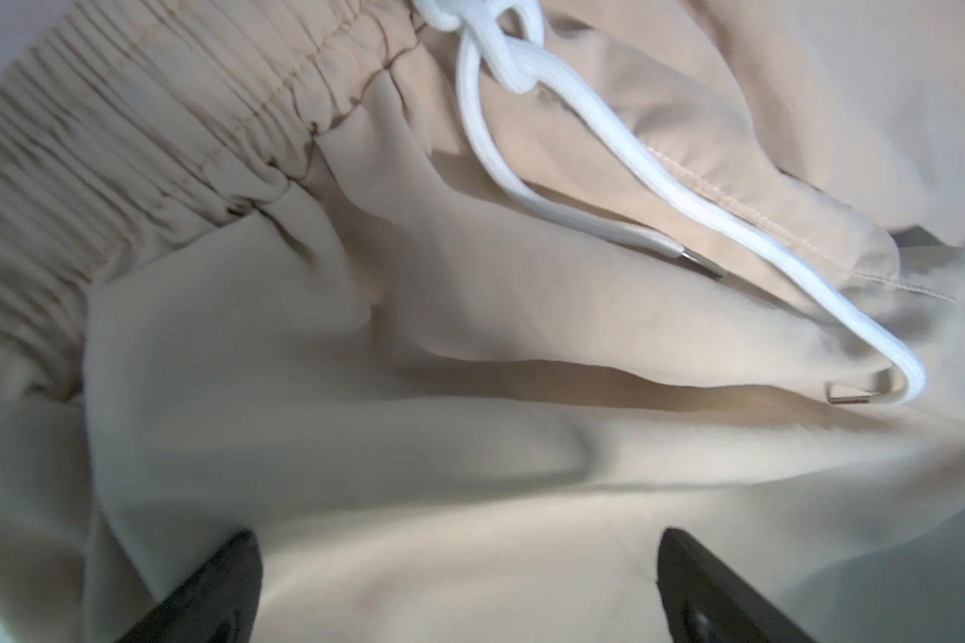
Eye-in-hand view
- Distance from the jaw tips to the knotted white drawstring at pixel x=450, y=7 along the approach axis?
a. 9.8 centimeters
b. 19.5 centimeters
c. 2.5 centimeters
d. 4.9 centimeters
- d
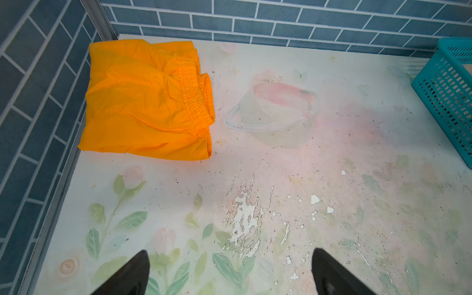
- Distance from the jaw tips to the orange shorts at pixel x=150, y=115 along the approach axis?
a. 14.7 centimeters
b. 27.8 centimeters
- b
